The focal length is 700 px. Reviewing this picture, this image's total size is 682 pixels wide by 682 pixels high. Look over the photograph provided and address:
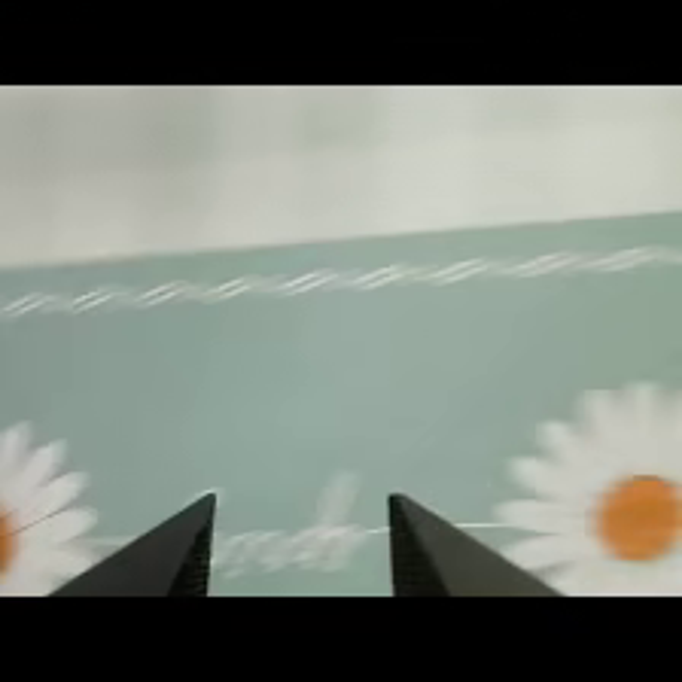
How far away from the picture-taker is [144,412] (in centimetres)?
35.2

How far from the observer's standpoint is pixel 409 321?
0.329 metres

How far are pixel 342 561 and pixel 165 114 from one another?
0.237 meters

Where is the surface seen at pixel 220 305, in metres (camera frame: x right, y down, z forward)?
(-0.037, -0.036, 0.344)

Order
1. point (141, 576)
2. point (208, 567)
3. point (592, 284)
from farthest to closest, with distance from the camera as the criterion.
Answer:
point (592, 284) > point (208, 567) > point (141, 576)

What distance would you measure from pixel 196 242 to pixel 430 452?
0.153 m

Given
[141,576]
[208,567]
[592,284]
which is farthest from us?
[592,284]

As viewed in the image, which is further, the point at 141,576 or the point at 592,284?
the point at 592,284

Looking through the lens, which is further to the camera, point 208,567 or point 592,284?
point 592,284

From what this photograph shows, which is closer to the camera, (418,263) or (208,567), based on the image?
(208,567)

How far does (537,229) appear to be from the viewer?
0.318 meters

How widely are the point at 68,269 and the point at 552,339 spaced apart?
24.0 centimetres

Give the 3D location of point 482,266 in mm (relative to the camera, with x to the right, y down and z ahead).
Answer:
(86, -52, 322)

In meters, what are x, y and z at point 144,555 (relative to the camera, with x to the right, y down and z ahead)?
(-0.032, 0.038, 0.149)

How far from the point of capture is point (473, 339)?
0.324 m

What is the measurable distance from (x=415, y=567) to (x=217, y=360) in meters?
0.198

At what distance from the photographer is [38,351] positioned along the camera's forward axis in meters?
0.360

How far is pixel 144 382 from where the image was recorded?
1.155 feet

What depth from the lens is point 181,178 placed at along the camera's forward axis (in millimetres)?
346

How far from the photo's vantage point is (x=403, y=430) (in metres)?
0.331

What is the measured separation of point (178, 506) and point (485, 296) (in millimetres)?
181

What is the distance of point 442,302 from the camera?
326 mm

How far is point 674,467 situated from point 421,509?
19.1cm
